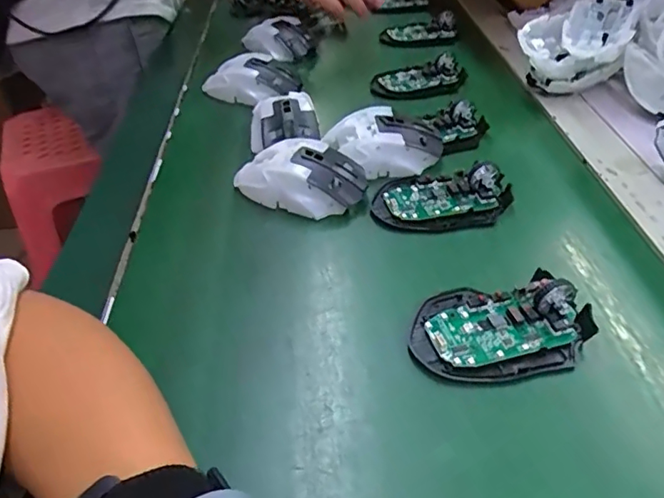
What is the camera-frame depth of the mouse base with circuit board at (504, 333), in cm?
33.1
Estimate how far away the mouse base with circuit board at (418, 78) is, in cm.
58.8
